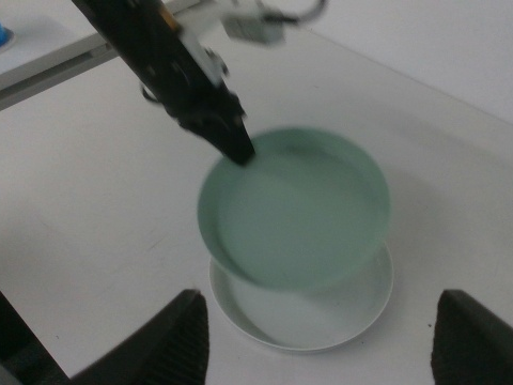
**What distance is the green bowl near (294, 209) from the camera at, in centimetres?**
45.1 centimetres

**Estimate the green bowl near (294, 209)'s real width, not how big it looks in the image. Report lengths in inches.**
6.8 inches

